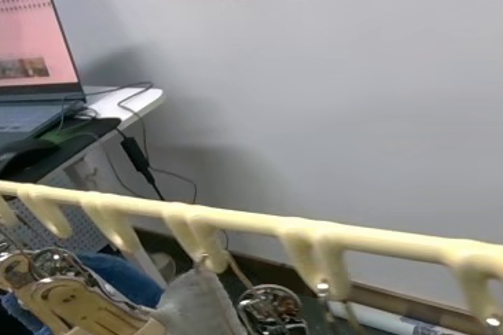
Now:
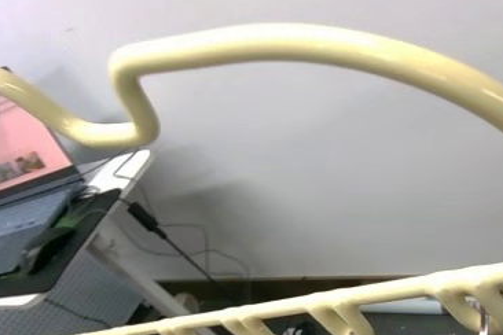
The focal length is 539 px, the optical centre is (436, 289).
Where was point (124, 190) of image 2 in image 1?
[124, 121]
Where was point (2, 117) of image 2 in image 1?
[24, 11]
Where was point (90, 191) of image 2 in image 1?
[88, 113]
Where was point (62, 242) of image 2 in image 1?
[42, 155]
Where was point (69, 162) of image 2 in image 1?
[76, 79]
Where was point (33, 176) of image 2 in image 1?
[33, 82]
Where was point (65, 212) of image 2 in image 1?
[55, 126]
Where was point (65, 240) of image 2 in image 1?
[45, 154]
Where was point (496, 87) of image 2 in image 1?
moved
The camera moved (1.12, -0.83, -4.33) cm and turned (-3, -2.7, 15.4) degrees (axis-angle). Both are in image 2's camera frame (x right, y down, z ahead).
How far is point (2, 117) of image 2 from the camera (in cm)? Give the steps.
In image 1: (24, 11)
Lens distortion: too large to triangulate
Depth: about 101.9 cm
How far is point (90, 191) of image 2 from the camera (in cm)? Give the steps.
In image 1: (88, 113)
Lens distortion: too large to triangulate
Depth: about 101.5 cm
